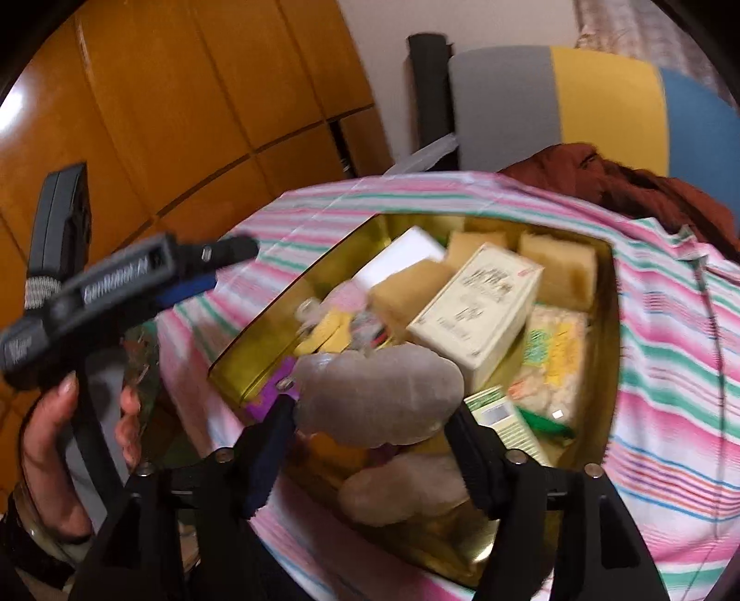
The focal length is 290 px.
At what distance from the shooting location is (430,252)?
278mm

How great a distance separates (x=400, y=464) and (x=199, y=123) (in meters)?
0.96

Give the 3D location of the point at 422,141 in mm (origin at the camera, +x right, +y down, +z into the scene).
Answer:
(222, -748, 978)

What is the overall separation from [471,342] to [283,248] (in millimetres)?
403

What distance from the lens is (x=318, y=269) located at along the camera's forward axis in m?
0.29

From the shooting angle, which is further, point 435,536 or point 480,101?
point 480,101

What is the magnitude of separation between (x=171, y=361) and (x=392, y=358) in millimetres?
375

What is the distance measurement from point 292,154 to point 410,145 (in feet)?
2.17

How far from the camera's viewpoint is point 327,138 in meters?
0.98

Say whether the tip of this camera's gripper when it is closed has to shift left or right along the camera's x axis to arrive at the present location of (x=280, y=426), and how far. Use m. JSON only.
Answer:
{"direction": "left", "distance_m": 0.034}

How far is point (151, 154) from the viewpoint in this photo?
508 mm

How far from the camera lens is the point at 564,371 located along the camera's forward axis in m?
0.15

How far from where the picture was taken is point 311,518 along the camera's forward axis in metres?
0.16

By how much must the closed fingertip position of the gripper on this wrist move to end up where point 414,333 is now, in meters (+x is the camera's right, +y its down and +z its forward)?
(0.027, -0.031, 0.042)

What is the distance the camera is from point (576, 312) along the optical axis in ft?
0.59

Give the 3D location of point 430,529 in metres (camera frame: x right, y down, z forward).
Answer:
(0.037, 0.121, 0.133)

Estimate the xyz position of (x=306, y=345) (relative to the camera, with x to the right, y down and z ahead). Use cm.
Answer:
(-4.1, 1.5, 19.0)

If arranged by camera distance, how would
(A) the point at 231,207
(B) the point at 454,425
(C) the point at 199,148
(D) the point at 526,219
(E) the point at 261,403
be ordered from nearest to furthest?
(B) the point at 454,425 < (E) the point at 261,403 < (D) the point at 526,219 < (C) the point at 199,148 < (A) the point at 231,207

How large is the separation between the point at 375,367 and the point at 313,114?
1.16 metres

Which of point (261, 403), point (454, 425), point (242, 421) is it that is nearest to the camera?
point (454, 425)

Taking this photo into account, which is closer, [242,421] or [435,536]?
[435,536]

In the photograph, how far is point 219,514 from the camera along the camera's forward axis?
52mm

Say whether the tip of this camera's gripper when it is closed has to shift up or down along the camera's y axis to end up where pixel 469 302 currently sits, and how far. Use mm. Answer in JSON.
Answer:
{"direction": "up", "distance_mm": 50}

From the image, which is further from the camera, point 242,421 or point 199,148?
point 199,148

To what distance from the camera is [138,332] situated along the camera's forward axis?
42.2cm

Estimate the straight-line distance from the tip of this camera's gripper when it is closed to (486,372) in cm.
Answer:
8.2

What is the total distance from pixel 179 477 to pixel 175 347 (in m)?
0.38
